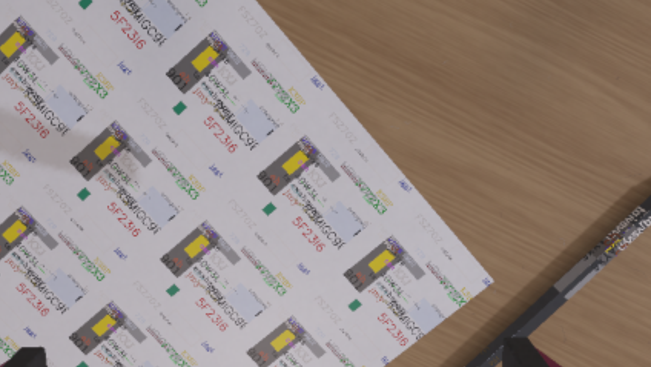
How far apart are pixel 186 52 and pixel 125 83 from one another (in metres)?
0.027

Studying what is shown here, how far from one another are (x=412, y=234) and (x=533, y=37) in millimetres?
87

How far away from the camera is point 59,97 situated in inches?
9.16

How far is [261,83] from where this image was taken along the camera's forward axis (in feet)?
0.757

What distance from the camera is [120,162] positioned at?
0.237 m

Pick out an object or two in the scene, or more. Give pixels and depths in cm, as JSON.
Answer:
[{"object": "pencil", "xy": [559, 294], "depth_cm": 23.7}]

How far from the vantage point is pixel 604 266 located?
9.26 inches

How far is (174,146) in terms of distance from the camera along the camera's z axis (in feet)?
0.774

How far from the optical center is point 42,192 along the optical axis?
0.240 m

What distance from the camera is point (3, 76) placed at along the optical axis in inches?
9.10

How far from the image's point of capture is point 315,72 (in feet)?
0.754

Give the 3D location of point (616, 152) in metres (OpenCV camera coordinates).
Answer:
(0.111, -0.012, 0.235)

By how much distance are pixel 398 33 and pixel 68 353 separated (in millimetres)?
187

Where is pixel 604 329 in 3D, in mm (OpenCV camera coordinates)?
(112, 59, 249)
